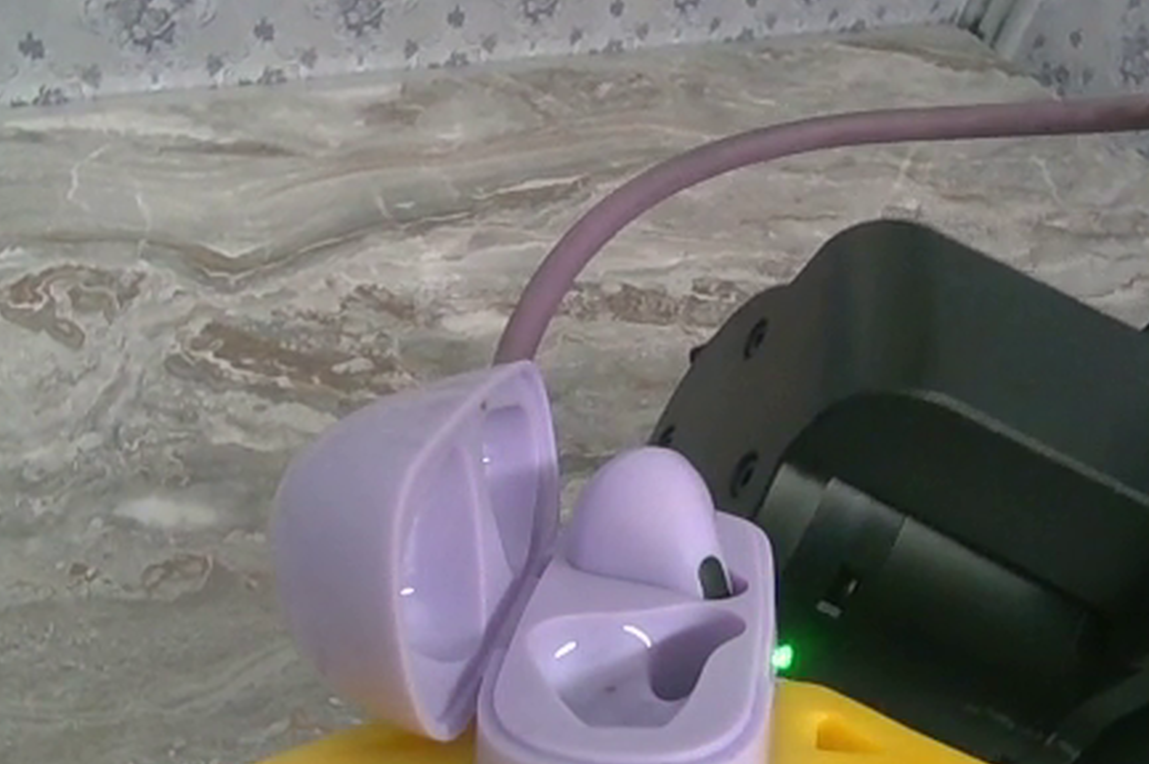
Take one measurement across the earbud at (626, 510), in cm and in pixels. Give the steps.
Physical size ≈ 1.2 cm
Edge pixels: (579, 499), (714, 531)
Apparent size = √((714 - 579)² + (531 - 499)²) = 139 px
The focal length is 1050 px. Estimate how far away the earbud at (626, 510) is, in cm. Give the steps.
Distance from the camera = focal length · physical size / apparent size = 1050 · 1.2 / 139 = 9.1 cm
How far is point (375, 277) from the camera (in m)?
0.470
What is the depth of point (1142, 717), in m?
0.142
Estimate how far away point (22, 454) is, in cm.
36.4
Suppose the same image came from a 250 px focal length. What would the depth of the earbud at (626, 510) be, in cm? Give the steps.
Distance from the camera = focal length · physical size / apparent size = 250 · 1.2 / 139 = 2.2 cm
